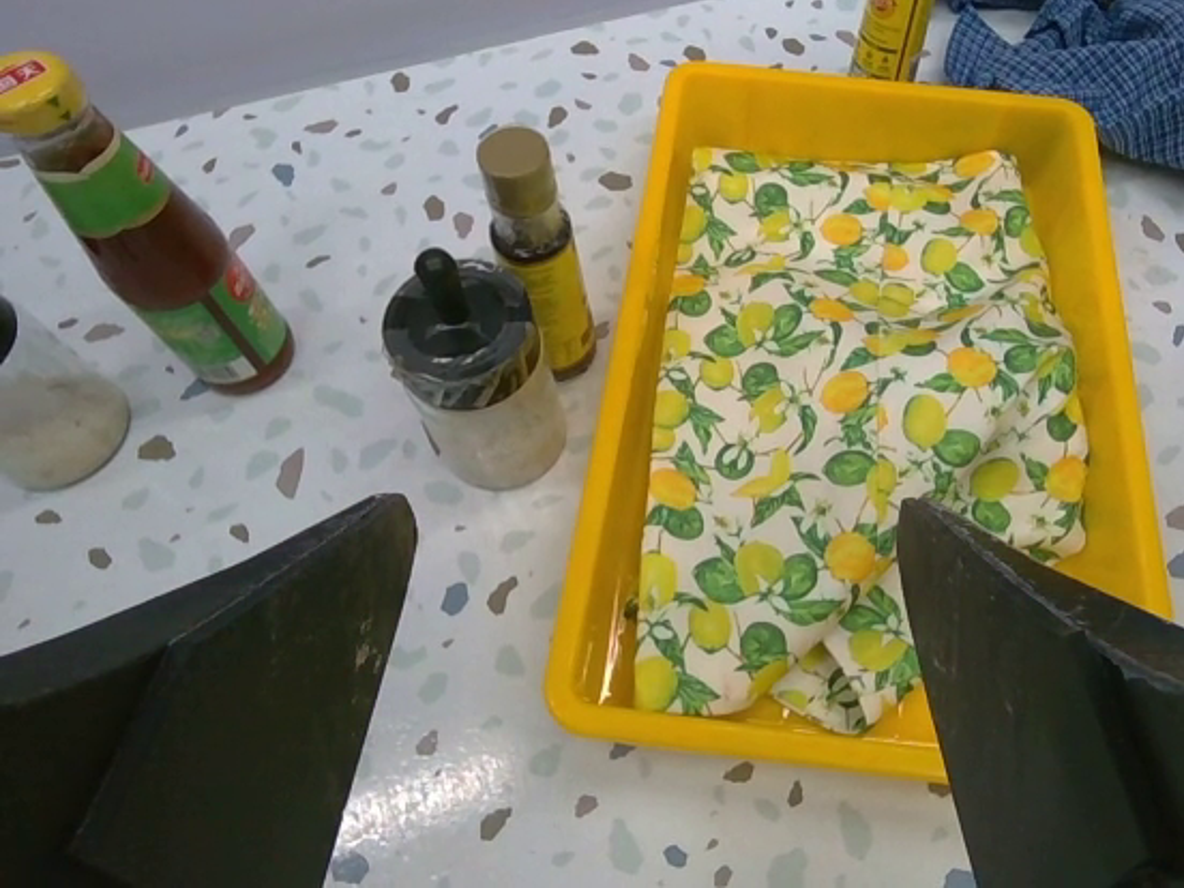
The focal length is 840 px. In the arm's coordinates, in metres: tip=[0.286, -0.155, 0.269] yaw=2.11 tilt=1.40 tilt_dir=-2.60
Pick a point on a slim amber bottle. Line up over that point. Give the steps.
Slim amber bottle: pixel (537, 256)
Going straight down, the gripper lands at: (674, 717)
Gap right in the image: about -0.060 m
Gap up in the image: about 0.182 m
Image right, in the arm's axes = (cos(yaw), sin(yaw)) = (cos(2.11), sin(2.11)) = (-0.513, 0.858)
Image up, in the arm's axes = (-sin(yaw), cos(yaw)) = (-0.858, -0.513)
Move = gap right * image right + gap up * image up = -0.060 * (-0.513, 0.858) + 0.182 * (-0.858, -0.513) = (-0.125, -0.145) m
Goal = tip + move = (0.286, -0.155) + (-0.125, -0.145) = (0.161, -0.300) m
Length of the move = sqrt((-0.125)^2 + (-0.145)^2) = 0.191 m
Lined up to begin with (within 0.02 m)? 0.191 >= 0.02, so no
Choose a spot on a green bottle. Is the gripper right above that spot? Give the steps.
Green bottle: pixel (161, 256)
Going straight down, the gripper lands at: (674, 717)
Gap right in the image: about -0.221 m
Gap up in the image: about 0.176 m
Image right, in the arm's axes = (cos(yaw), sin(yaw)) = (cos(2.11), sin(2.11)) = (-0.513, 0.858)
Image up, in the arm's axes = (-sin(yaw), cos(yaw)) = (-0.858, -0.513)
Move = gap right * image right + gap up * image up = -0.221 * (-0.513, 0.858) + 0.176 * (-0.858, -0.513) = (-0.038, -0.280) m
Goal = tip + move = (0.286, -0.155) + (-0.038, -0.280) = (0.248, -0.435) m
Length of the move = sqrt((-0.038)^2 + (-0.280)^2) = 0.283 m
Lined up (within 0.02 m)? 0.283 >= 0.02, so no
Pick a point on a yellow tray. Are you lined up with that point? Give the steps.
Yellow tray: pixel (859, 91)
Going straight down, the gripper lands at: (674, 717)
Gap right in the image: about 0.104 m
Gap up in the image: about 0.340 m
Image right, in the arm's axes = (cos(yaw), sin(yaw)) = (cos(2.11), sin(2.11)) = (-0.513, 0.858)
Image up, in the arm's axes = (-sin(yaw), cos(yaw)) = (-0.858, -0.513)
Move = gap right * image right + gap up * image up = 0.104 * (-0.513, 0.858) + 0.340 * (-0.858, -0.513) = (-0.345, -0.085) m
Goal = tip + move = (0.286, -0.155) + (-0.345, -0.085) = (-0.059, -0.240) m
Length of the move = sqrt((-0.345)^2 + (-0.085)^2) = 0.355 m
Lined up (within 0.02 m)? 0.355 >= 0.02, so no
